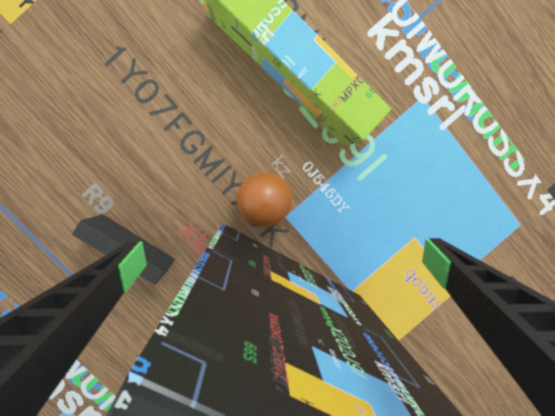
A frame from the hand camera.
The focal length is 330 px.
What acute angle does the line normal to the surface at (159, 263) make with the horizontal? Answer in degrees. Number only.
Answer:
1
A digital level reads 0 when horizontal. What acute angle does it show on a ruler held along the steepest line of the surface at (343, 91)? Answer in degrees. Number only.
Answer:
0
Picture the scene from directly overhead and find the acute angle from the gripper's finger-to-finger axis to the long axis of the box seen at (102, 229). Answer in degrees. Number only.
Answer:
35
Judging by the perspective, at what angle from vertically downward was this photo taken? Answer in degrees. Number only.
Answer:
7
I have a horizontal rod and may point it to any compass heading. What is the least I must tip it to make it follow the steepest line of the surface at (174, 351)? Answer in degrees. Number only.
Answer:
90
